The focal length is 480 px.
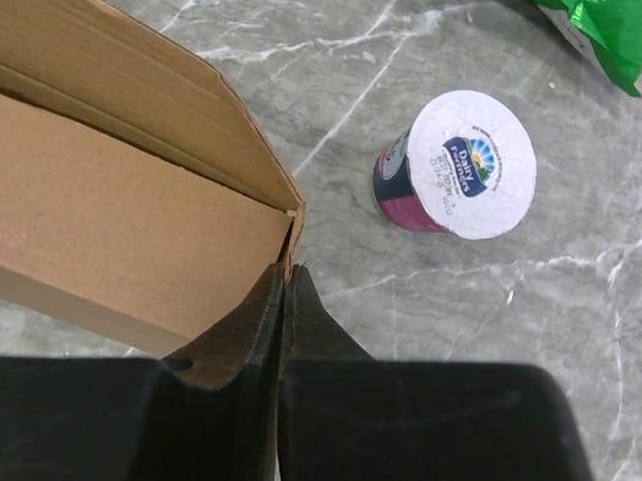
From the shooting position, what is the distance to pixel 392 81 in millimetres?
296

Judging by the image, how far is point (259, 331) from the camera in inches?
3.64

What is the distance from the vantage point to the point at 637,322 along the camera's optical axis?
1.141 feet

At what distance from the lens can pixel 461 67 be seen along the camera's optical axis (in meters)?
0.31

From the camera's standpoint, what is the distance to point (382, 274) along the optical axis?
284 millimetres

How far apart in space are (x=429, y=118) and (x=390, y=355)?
136 millimetres

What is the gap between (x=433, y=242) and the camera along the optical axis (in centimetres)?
29.7

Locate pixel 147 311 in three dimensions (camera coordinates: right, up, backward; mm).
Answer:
(-53, -21, -145)

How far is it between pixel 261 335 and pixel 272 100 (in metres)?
0.20

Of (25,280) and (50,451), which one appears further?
(25,280)

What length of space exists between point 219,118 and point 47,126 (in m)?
0.06

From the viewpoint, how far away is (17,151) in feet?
0.45

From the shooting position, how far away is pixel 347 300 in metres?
0.28

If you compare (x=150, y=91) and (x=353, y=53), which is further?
(x=353, y=53)

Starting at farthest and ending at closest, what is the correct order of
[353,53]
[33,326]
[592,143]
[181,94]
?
[592,143] > [353,53] > [33,326] > [181,94]

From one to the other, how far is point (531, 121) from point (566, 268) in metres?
0.10

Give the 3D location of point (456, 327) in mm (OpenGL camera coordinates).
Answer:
(82, -53, -298)

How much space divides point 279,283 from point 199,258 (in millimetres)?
38

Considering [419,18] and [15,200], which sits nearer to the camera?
[15,200]

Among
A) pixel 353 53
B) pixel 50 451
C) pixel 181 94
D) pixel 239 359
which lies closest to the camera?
pixel 50 451

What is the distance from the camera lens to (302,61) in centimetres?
27.7

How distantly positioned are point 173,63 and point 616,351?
0.35 m

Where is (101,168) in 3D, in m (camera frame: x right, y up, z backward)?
(-0.067, 0.022, -0.144)
